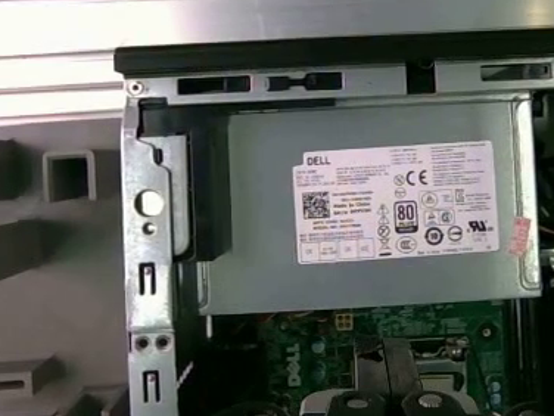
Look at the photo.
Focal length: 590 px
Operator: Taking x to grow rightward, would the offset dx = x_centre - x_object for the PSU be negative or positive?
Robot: Negative.
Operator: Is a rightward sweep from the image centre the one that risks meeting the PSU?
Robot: Yes.
